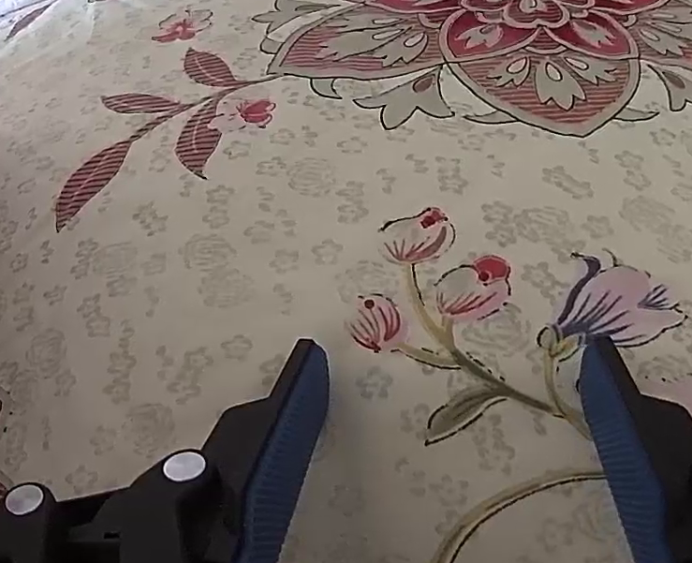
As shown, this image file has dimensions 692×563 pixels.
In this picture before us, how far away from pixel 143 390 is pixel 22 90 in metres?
0.17

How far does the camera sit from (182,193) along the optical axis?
0.17 metres

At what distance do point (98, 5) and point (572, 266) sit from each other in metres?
0.25

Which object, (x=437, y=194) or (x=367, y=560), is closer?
(x=367, y=560)

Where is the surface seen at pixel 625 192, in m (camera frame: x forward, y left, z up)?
(0.144, -0.077, 0.024)

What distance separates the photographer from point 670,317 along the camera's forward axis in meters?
0.12

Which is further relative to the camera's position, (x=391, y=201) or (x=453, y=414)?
(x=391, y=201)

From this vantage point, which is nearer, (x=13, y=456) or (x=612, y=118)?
(x=13, y=456)

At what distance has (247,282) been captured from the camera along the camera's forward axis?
147 millimetres

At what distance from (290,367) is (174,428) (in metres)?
0.04

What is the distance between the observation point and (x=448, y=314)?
0.13 metres

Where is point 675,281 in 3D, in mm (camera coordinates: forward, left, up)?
(128, -82, -2)

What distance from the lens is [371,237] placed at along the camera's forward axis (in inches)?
5.86

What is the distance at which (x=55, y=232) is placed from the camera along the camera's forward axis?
16.8 centimetres

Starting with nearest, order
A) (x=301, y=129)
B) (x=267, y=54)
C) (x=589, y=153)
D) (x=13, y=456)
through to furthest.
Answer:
(x=13, y=456) < (x=589, y=153) < (x=301, y=129) < (x=267, y=54)

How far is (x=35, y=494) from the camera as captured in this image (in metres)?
0.08

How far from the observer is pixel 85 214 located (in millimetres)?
170

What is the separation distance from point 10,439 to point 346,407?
9.3 centimetres

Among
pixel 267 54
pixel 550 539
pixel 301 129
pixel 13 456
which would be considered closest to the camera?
pixel 550 539

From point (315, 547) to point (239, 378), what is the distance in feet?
0.14

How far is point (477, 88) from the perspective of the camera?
0.17 m

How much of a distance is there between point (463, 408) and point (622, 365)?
0.04 m

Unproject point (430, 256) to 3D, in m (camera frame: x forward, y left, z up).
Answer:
(0.143, -0.021, 0.006)
